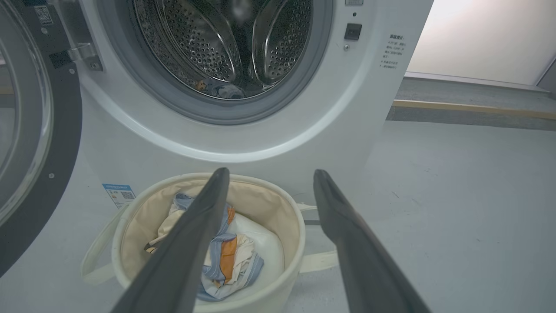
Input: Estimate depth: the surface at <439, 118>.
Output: approx. 1176 millimetres
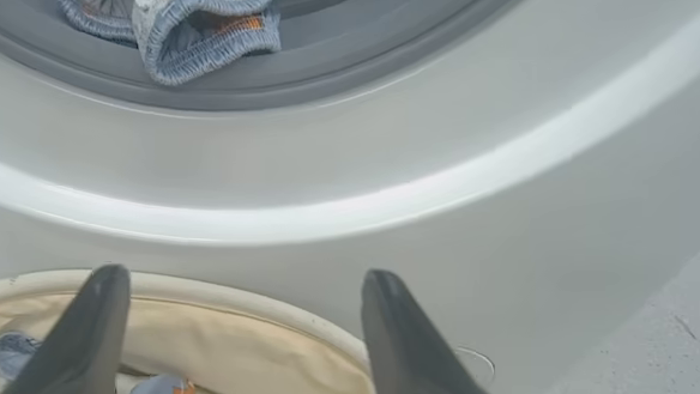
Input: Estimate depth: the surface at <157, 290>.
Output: approx. 342 millimetres
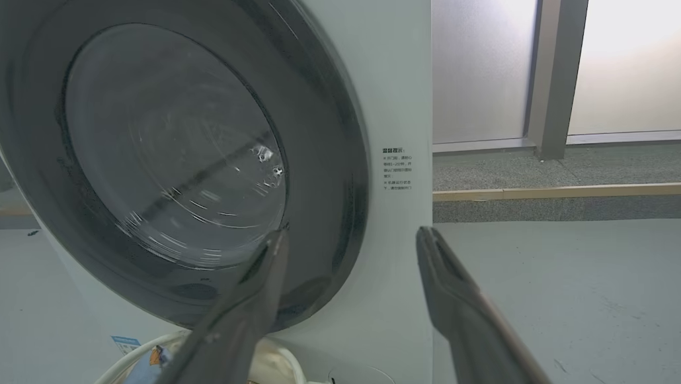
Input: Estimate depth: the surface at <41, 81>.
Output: approx. 375 millimetres
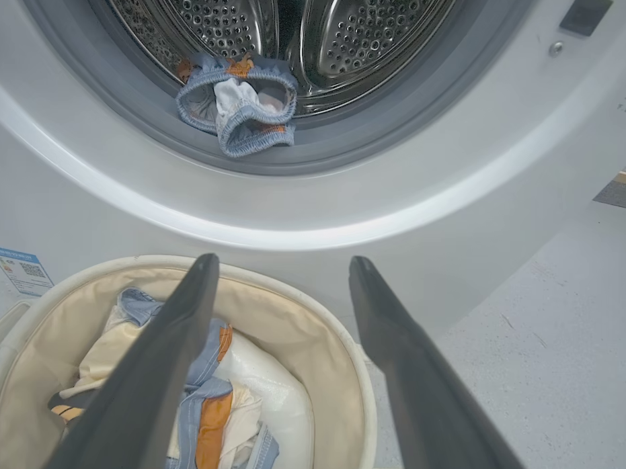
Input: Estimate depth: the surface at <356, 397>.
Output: approx. 299 millimetres
